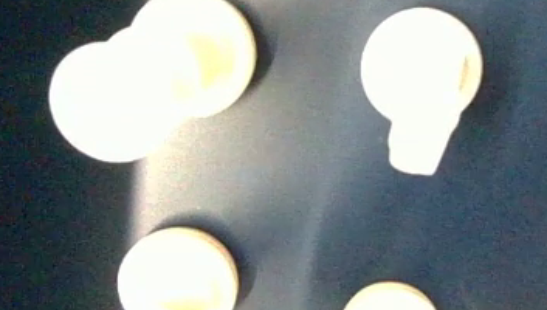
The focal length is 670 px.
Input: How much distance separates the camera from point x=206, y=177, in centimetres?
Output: About 11.4 centimetres.
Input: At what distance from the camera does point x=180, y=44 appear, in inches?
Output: Roughly 3.3 inches.
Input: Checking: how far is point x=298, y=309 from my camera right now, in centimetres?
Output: Roughly 11.8 centimetres from the viewpoint.
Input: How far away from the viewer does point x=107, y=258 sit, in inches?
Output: 4.8 inches from the camera.
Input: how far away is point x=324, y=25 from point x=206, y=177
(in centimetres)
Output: Just about 3.2 centimetres.
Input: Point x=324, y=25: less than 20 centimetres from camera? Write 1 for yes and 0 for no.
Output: 1
